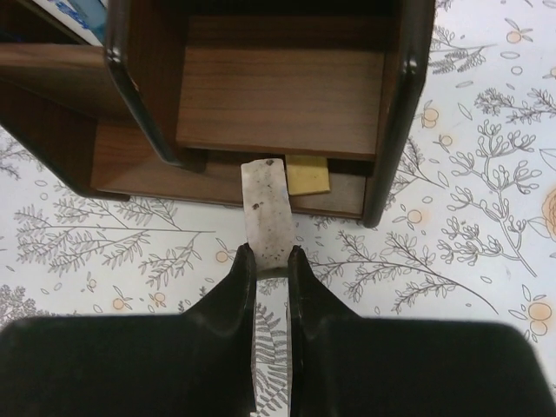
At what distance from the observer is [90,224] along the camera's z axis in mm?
263

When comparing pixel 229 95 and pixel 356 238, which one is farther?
pixel 356 238

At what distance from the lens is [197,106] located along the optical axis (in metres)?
0.160

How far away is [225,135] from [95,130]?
0.350ft

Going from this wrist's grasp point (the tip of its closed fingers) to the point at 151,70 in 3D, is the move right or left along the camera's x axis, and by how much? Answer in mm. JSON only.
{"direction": "left", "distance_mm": 50}

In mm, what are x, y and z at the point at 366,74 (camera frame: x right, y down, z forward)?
(38, -60, 148)

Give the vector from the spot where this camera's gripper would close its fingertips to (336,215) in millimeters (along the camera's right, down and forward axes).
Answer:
(35, -17, 45)

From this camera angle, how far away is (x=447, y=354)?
1.24 inches

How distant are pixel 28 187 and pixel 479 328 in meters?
0.330

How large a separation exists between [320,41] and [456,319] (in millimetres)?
184

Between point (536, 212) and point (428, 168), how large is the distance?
0.232 feet

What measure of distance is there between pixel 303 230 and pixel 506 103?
157 mm

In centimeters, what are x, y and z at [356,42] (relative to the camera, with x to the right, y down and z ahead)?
(3.4, -7.5, 14.9)

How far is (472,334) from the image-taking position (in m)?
0.033

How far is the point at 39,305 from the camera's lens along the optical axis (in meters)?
0.265

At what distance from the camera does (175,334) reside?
33 millimetres

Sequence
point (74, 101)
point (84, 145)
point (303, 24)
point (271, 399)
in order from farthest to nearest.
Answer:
point (271, 399), point (84, 145), point (74, 101), point (303, 24)

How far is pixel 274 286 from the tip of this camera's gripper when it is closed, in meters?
0.093

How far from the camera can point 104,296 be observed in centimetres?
25.6

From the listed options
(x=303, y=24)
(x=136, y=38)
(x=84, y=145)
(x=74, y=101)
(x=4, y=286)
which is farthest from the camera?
(x=4, y=286)

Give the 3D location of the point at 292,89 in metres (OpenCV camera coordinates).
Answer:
(0.006, -0.055, 0.154)

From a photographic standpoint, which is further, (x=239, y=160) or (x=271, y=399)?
(x=271, y=399)

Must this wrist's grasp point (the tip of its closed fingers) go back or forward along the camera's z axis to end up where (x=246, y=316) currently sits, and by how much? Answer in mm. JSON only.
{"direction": "back", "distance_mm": 70}

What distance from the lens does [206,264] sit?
0.806 ft

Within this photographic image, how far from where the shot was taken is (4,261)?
273 millimetres

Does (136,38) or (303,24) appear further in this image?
(303,24)

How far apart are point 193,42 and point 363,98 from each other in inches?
3.33
